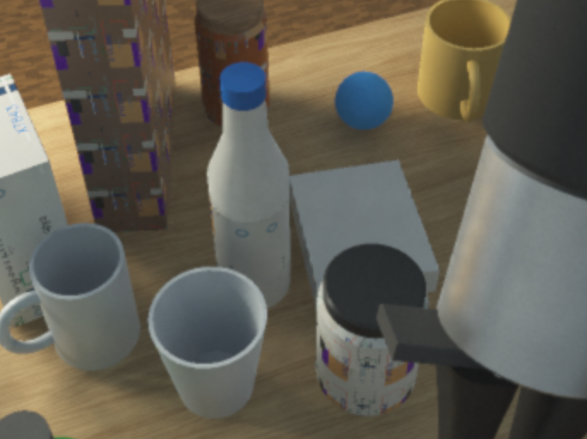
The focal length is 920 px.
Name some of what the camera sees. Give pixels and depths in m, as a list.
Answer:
- box [0,180]: 0.634 m
- cup [209,333]: 0.722 m

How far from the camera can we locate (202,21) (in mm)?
802

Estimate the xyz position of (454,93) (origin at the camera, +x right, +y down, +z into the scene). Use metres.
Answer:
(0.155, -0.122, 0.877)

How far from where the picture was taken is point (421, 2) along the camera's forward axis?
239.7 cm

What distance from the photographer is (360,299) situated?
62.8 cm

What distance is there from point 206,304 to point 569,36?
1.670 feet

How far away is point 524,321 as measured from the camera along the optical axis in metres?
0.250

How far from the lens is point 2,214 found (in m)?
0.658

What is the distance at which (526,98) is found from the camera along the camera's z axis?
233mm

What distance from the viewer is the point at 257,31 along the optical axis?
31.94 inches

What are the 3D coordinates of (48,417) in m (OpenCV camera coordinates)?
(-0.183, 0.147, 0.707)

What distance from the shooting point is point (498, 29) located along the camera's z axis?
34.87 inches
